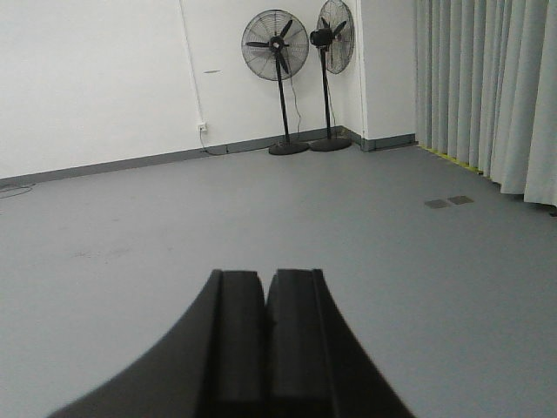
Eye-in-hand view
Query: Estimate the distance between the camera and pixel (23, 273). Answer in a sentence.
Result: From the look of it, pixel (23, 273) is 2.30 m from the camera.
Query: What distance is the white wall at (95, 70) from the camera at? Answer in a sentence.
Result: The image puts the white wall at (95, 70) at a depth of 3.93 m.
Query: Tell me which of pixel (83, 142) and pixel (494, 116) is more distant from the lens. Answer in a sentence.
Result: As for pixel (83, 142) and pixel (494, 116), the farther away is pixel (83, 142).
